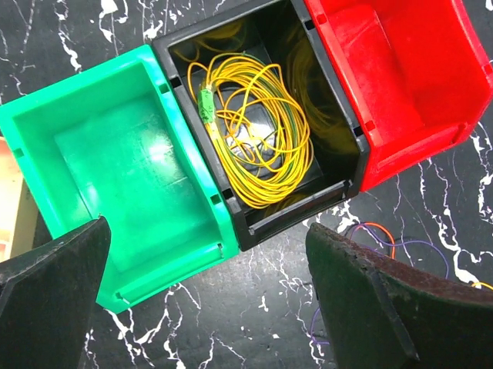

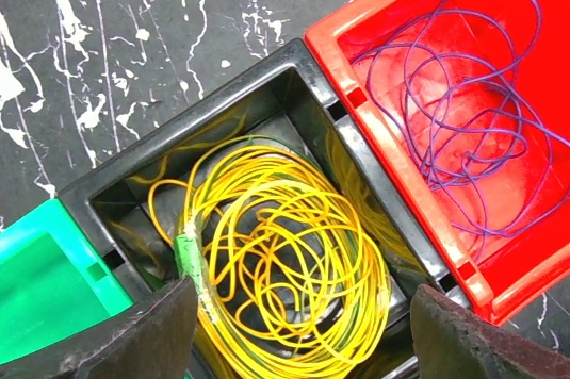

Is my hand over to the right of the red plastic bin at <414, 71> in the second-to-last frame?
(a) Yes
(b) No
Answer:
(b) No
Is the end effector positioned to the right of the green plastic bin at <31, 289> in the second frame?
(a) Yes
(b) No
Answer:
(a) Yes
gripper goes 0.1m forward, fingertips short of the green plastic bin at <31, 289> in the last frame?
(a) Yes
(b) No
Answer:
(b) No
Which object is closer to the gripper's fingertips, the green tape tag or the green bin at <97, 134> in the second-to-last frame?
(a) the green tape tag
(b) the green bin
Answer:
(a) the green tape tag
